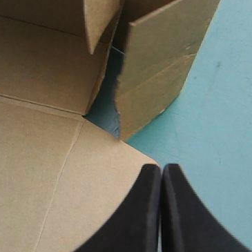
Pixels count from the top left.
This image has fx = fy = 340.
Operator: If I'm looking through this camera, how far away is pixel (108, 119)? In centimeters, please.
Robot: 37 cm
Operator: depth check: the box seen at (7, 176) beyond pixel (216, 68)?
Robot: no
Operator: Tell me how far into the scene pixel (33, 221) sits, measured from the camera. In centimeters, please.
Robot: 32 cm
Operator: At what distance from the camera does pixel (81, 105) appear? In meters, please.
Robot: 0.37 m
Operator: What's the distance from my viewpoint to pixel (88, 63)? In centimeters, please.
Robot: 39 cm
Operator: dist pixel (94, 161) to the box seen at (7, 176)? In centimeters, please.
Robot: 8 cm
